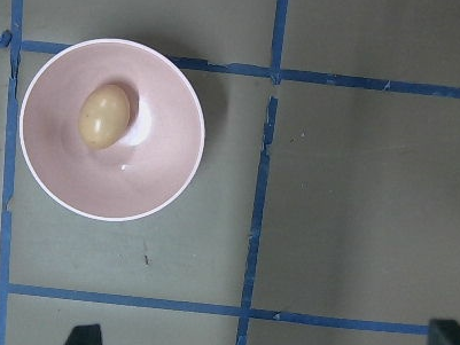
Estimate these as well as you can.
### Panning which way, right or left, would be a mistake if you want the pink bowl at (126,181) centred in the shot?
right

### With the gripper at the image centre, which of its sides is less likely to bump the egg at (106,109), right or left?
right

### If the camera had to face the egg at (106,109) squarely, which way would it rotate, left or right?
left

